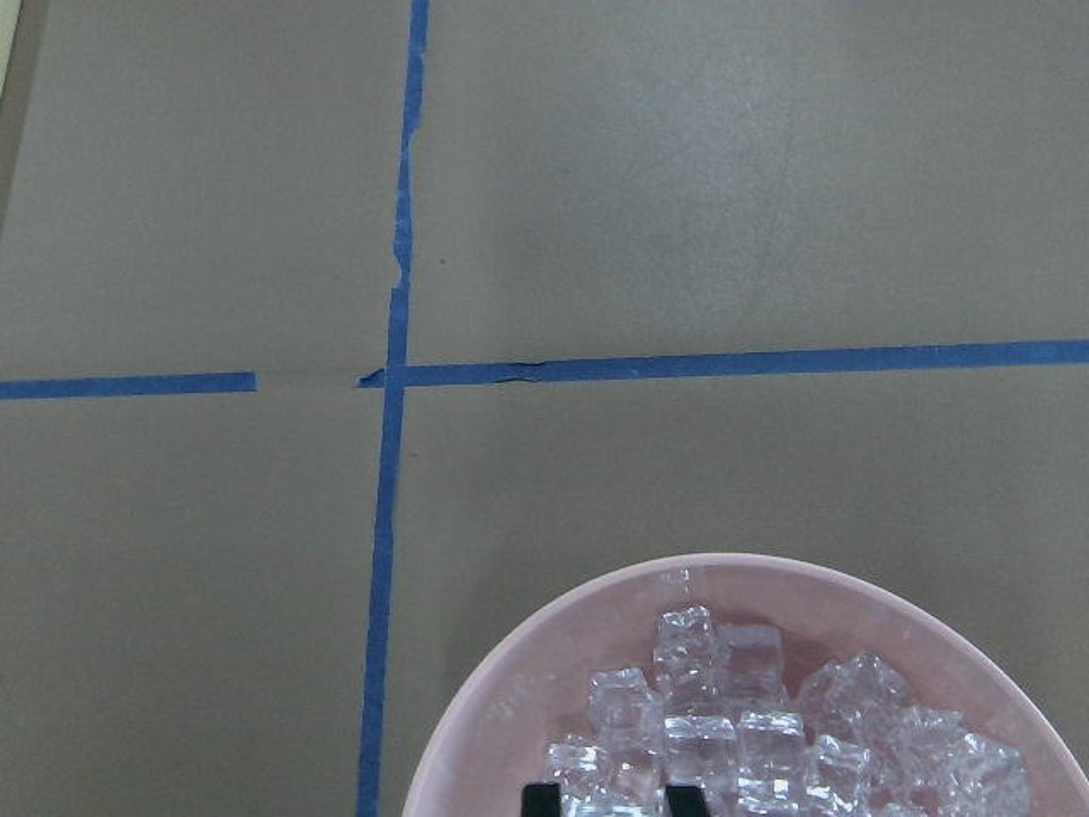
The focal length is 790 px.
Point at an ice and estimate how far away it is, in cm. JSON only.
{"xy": [838, 787], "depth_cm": 26.3}
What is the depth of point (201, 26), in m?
0.45
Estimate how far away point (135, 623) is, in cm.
37.2
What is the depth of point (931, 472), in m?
0.33
